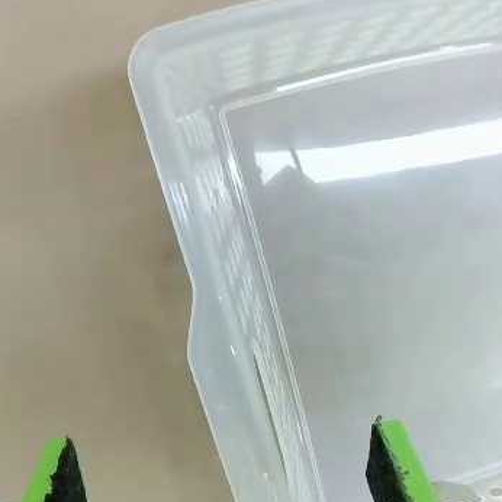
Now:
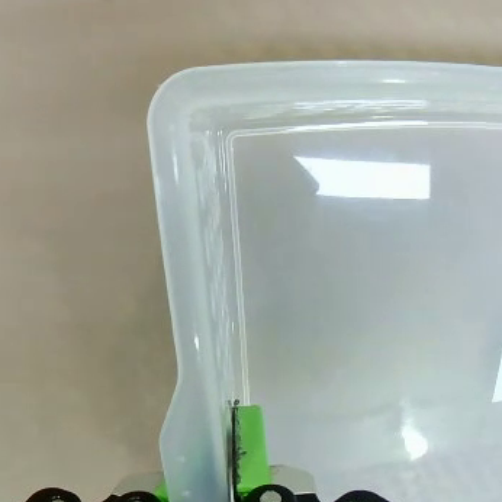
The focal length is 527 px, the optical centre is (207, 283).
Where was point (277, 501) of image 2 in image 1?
on the gripper
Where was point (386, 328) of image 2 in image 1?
out of view
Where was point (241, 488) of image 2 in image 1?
on the gripper
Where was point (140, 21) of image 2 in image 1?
out of view
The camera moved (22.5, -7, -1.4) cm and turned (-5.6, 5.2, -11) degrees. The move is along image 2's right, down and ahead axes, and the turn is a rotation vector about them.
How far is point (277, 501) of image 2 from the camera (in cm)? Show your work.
Match in image 1: it moves with the camera, so can't triangulate
Estimated depth ≈ 10.2 cm
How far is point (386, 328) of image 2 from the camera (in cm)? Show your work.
Match in image 1: out of view, so can't triangulate
Estimated depth ≈ 18.2 cm
